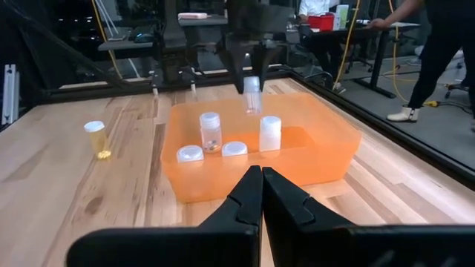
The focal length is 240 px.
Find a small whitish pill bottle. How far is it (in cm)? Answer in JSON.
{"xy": [210, 122], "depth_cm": 36.6}
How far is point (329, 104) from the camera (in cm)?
56.9
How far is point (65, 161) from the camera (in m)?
0.402
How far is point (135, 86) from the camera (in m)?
0.693
